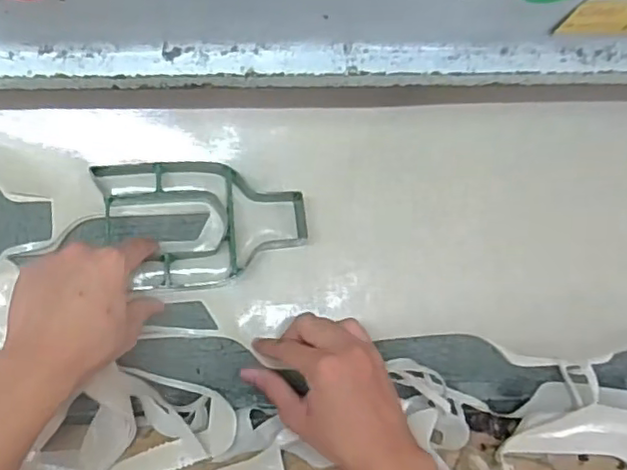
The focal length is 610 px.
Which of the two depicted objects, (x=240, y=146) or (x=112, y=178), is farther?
(x=240, y=146)

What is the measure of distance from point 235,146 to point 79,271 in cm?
21.3

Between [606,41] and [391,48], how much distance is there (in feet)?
0.591

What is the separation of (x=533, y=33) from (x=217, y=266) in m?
0.314

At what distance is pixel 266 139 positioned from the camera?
57.2 centimetres

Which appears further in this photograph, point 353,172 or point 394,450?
point 353,172

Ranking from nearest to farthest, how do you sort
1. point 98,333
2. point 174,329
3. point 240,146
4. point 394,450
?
point 98,333, point 394,450, point 174,329, point 240,146

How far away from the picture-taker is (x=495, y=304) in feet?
1.956

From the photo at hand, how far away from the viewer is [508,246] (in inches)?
24.13

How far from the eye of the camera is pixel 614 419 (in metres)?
0.586

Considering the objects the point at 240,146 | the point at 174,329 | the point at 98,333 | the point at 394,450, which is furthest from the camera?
the point at 240,146

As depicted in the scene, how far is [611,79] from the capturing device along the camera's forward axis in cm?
56.7

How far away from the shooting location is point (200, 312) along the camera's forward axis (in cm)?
53.1

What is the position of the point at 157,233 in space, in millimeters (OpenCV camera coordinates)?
(-141, -1, 538)

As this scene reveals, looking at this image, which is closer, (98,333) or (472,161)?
(98,333)

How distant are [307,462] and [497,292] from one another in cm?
22.8

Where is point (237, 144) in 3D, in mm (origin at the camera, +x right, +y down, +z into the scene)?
(-72, -84, 566)

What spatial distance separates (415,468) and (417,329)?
0.141m

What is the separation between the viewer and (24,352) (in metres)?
0.369

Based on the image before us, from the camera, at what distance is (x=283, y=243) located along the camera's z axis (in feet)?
1.801

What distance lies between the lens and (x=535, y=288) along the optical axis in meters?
0.609

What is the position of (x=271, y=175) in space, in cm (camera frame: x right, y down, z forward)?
(-4.0, -5.5, 56.7)

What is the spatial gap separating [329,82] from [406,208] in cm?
14.5
